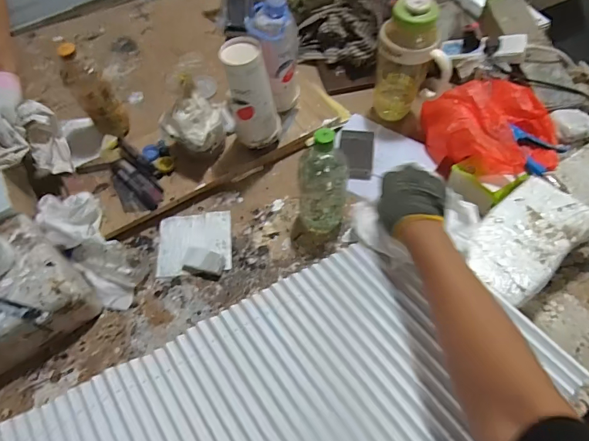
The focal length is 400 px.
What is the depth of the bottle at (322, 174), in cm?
63.6
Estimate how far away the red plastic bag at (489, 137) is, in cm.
74.1
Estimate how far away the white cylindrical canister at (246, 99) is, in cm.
67.5
